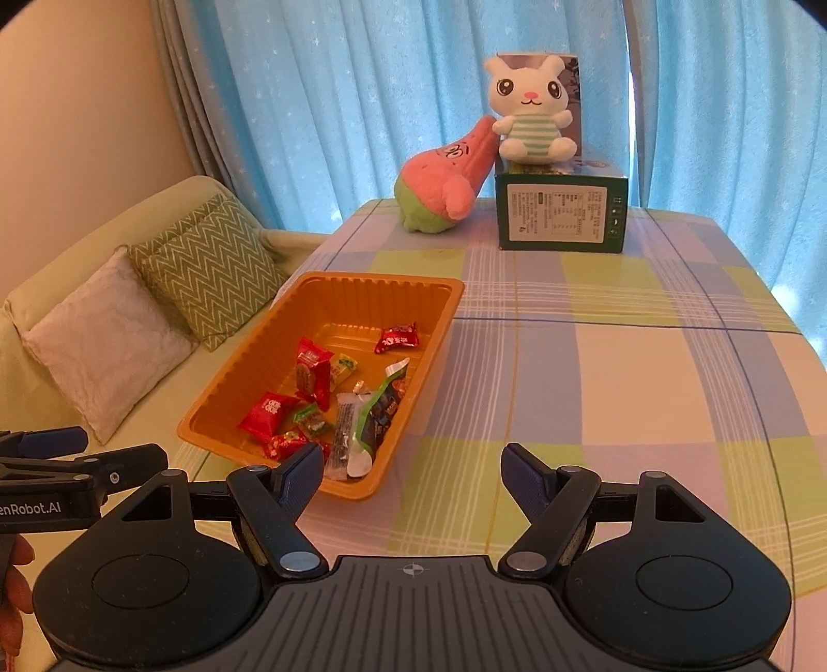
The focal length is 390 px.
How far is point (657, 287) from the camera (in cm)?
46.7
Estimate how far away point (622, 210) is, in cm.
49.5
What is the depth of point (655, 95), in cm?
52.1
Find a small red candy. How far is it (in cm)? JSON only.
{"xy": [403, 334], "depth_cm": 44.8}
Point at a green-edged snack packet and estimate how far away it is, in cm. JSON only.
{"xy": [377, 414], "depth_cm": 31.5}
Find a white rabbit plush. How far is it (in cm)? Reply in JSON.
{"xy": [530, 98], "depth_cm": 45.0}
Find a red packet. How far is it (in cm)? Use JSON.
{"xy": [311, 357], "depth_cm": 38.7}
